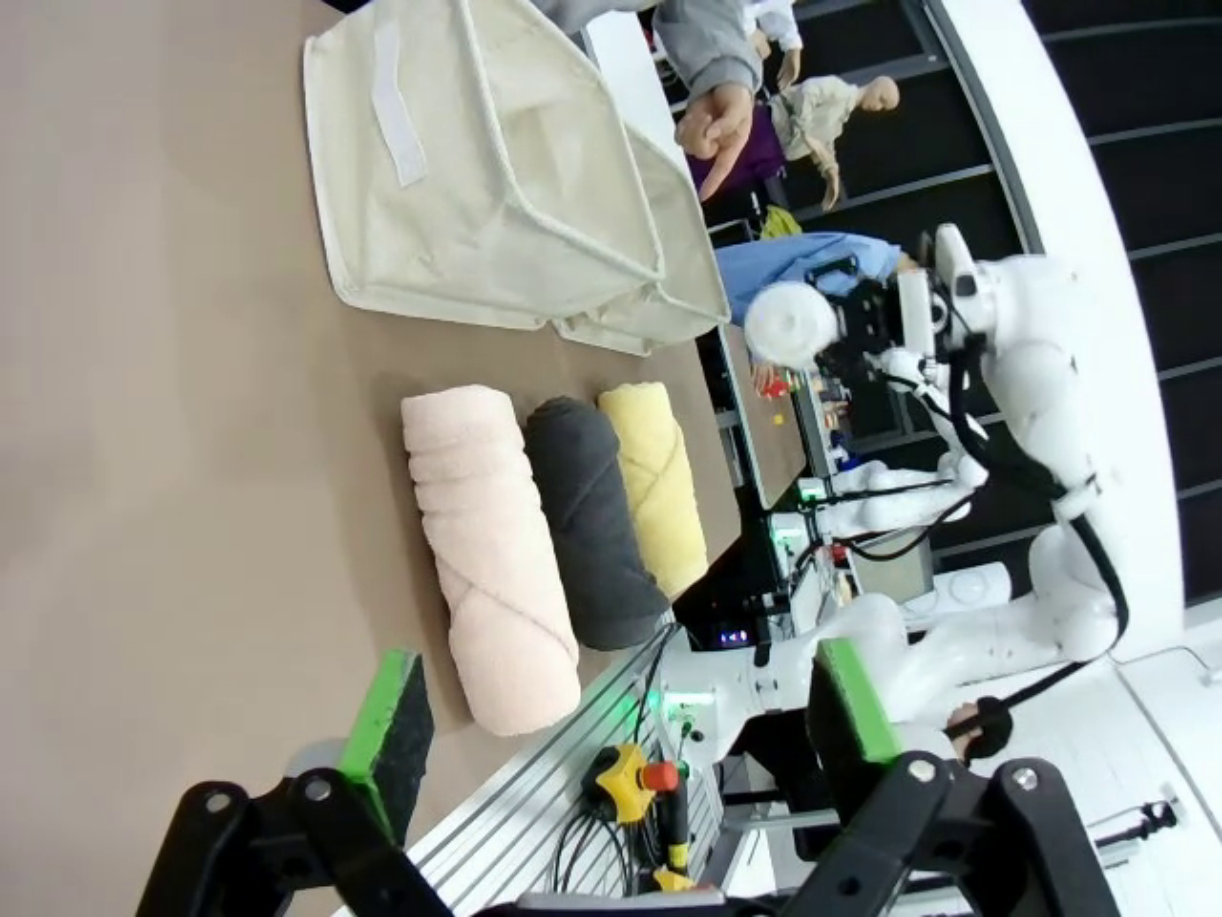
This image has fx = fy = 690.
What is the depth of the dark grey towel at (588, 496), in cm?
55.2
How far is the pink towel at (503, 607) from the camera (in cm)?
41.9
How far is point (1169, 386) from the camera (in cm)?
319.3
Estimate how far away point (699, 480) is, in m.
1.038
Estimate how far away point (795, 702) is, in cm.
100.0
